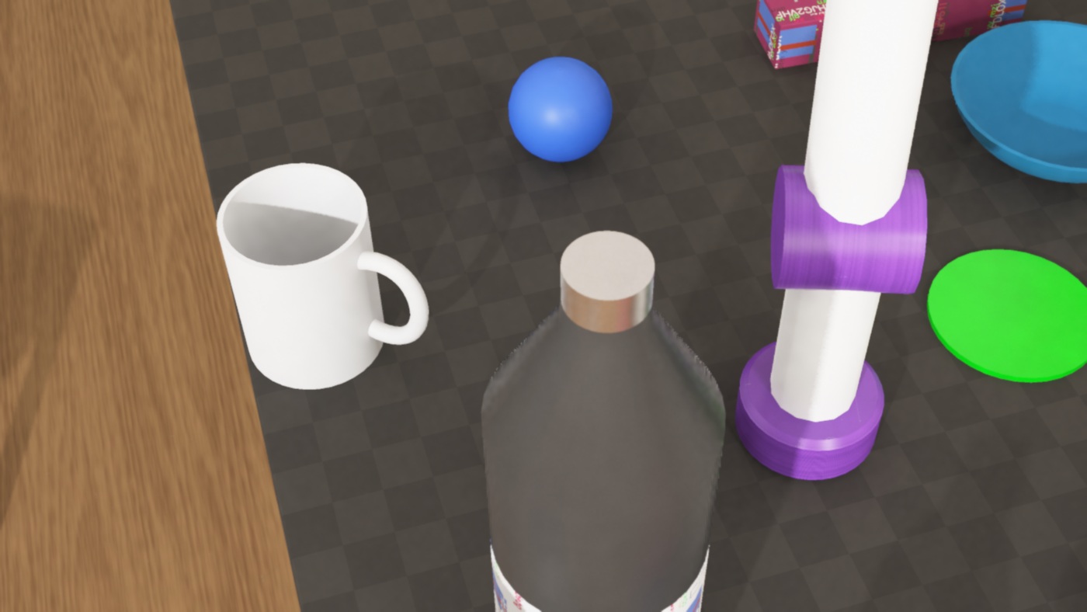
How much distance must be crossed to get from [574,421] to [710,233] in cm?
43.7

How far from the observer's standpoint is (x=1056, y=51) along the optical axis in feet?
3.188

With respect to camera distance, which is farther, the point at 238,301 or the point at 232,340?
the point at 232,340

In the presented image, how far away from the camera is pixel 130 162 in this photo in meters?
2.281

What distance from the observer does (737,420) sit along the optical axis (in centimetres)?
79.1

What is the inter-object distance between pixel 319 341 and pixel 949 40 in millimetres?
513

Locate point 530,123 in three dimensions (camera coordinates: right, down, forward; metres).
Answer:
(-0.008, -0.114, 0.900)

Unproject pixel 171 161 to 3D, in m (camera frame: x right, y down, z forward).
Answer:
(-0.591, -0.230, 2.282)

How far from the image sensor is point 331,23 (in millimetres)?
1039

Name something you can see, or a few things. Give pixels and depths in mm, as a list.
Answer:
- bottle [602, 448]: 480 mm
- ball [560, 109]: 892 mm

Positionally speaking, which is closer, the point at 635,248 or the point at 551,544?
the point at 635,248

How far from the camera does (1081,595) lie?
728 mm

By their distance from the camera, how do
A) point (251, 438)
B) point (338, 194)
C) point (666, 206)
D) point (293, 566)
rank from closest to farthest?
point (293, 566)
point (338, 194)
point (666, 206)
point (251, 438)

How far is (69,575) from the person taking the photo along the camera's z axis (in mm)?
1792

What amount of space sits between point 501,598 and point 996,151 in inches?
19.08

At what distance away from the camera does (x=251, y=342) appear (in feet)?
2.666

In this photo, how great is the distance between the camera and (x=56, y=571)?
5.893ft

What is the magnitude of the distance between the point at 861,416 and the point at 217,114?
484 mm
